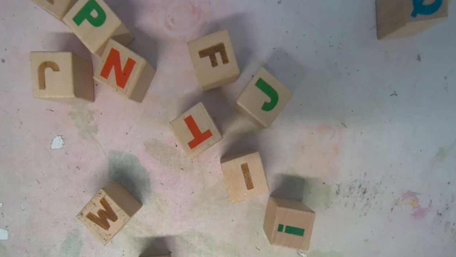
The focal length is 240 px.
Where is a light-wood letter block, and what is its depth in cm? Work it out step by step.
Pixel: (112, 207)
Endpoints: (94, 196), (124, 225)
Apparent size = √((124 − 94)² + (225 − 196)²) = 42 px
Real size ≈ 3.0 cm
Distance = focal length × real size ÷ apparent size = 240 × 3.0 ÷ 42 = 17.1 cm
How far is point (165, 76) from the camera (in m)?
0.20
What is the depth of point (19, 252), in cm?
21.9
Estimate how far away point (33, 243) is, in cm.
21.8
